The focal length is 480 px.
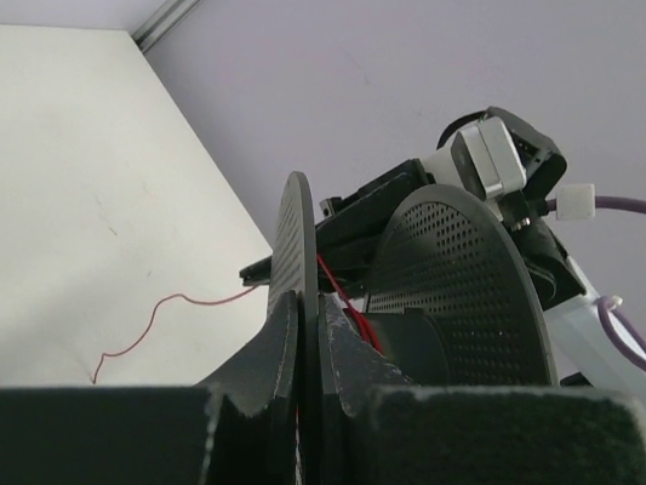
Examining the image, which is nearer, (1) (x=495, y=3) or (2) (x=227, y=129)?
(1) (x=495, y=3)

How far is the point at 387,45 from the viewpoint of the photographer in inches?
29.37

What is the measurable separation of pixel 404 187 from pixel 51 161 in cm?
44.9

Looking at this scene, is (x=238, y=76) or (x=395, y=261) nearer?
(x=395, y=261)

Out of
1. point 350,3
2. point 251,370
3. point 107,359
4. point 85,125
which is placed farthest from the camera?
point 350,3

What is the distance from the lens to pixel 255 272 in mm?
306

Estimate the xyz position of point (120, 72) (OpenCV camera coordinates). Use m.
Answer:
(-0.314, -0.264, 0.730)

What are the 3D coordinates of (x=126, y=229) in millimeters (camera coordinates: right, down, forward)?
(-250, -16, 599)

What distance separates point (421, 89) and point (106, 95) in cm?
47.5

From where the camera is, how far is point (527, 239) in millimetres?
362

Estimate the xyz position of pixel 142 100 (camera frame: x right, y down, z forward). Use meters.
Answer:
(-0.286, -0.225, 0.746)

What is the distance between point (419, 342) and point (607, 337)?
30.6 centimetres

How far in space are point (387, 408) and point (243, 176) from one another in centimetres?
87.7

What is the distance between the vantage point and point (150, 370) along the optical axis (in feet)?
1.753

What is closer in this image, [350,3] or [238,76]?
[350,3]

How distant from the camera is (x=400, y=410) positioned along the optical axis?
3.3cm

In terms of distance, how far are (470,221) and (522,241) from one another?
195 mm

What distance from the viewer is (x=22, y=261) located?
46.6cm

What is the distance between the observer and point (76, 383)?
1.497 ft

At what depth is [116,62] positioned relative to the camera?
0.732 metres

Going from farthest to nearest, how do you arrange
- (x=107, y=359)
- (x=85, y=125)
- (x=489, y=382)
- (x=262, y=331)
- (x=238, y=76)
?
(x=238, y=76)
(x=85, y=125)
(x=107, y=359)
(x=489, y=382)
(x=262, y=331)

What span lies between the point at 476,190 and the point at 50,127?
0.525 meters

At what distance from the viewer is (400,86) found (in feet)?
2.496
